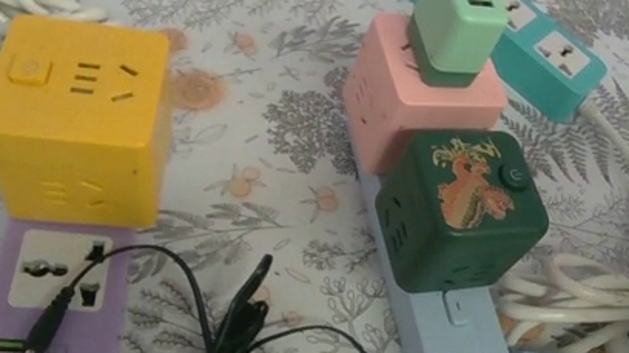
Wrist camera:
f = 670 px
<question>is the green cube seen at (458, 204) too wide for a gripper opening of 16 centimeters? Yes or no?</question>
<answer>no</answer>
<question>Horizontally in the image, is the green cube seen at (458, 204) on the left or the right of the yellow cube seen at (73, 116)?</question>
<answer>right</answer>
<question>In the image, is the green cube seen at (458, 204) down or up with respect to the yellow cube seen at (73, 116)?</question>
<answer>down</answer>
